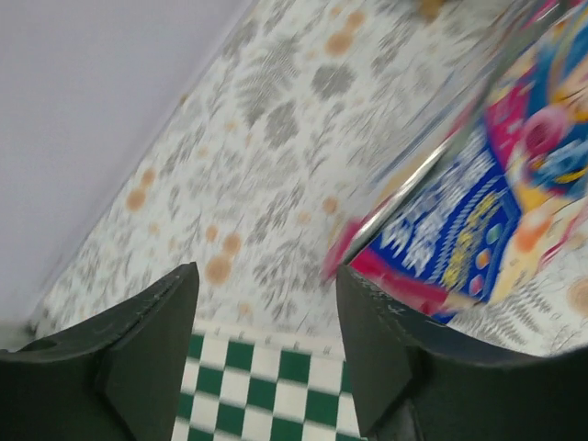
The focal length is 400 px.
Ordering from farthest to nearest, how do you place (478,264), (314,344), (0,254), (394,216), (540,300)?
(0,254), (314,344), (540,300), (478,264), (394,216)

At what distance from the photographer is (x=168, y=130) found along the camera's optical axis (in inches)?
25.13

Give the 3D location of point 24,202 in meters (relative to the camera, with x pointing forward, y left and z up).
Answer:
(0.543, 0.388, 0.026)

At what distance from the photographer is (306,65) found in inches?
22.51

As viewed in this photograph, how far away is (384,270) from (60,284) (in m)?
0.610

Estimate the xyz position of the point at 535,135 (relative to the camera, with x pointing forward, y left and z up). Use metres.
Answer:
(0.244, -0.144, 0.051)

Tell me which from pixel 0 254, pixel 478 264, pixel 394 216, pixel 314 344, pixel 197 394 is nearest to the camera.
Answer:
pixel 394 216

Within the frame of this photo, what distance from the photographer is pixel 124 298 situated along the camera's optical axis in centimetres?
57.7

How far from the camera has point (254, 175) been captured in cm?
55.2

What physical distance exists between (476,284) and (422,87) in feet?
1.019

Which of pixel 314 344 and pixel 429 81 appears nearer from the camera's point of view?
pixel 314 344

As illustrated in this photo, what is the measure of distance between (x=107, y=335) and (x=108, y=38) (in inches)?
21.97

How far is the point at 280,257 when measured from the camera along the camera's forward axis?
50.4 cm

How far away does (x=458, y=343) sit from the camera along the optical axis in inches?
3.12

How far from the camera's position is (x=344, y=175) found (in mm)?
504

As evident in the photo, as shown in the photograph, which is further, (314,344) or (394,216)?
(314,344)

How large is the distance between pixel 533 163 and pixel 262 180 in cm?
35.0

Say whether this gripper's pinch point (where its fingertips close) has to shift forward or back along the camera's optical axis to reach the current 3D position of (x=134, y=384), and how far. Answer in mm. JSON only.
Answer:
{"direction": "back", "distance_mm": 68}

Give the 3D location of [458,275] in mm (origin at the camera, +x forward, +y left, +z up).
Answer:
(257, -105, -35)

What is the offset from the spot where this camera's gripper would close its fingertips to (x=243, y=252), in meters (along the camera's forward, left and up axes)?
(0.377, 0.058, -0.022)

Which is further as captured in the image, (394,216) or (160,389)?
(394,216)

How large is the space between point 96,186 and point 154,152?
0.352 ft

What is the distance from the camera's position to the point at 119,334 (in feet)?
0.260

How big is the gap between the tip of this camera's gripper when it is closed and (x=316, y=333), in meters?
0.333

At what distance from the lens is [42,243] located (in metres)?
0.599

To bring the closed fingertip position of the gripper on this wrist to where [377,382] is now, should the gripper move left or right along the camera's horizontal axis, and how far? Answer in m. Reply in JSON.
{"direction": "right", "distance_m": 0.031}

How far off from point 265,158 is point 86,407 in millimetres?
507
